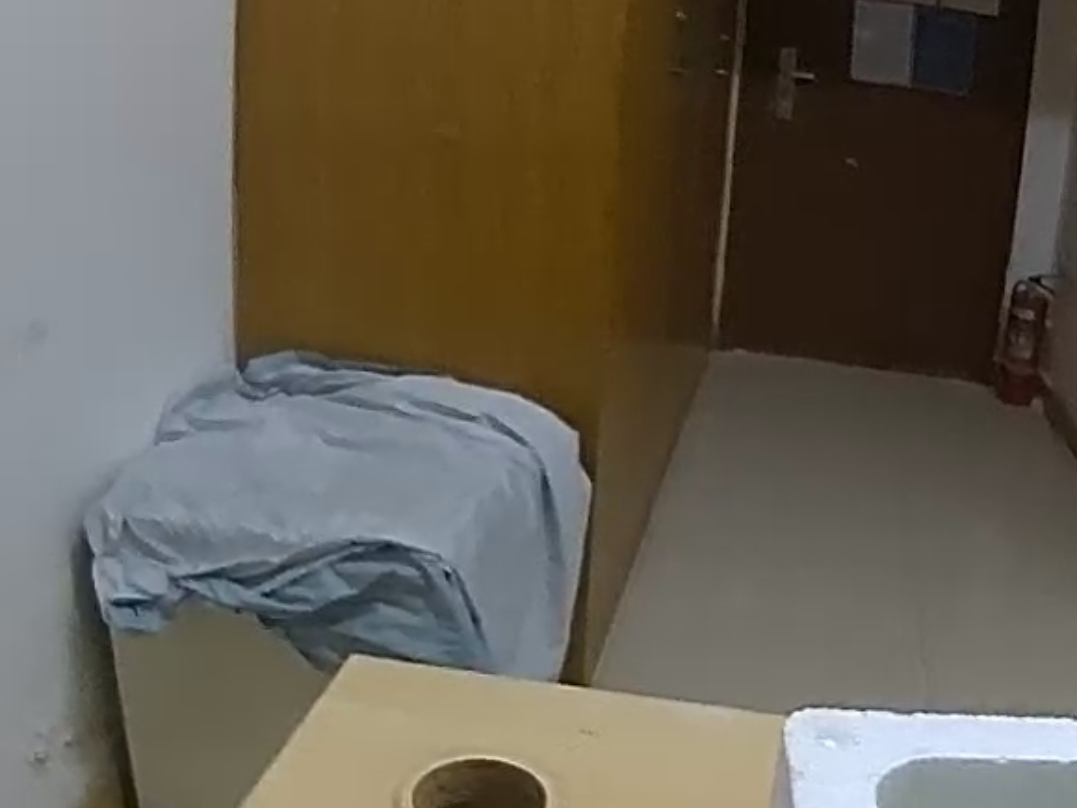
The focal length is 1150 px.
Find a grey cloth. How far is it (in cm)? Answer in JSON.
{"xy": [348, 504], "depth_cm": 137.5}
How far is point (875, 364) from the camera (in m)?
4.114
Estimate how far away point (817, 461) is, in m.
3.160
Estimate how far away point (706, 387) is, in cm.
372.3
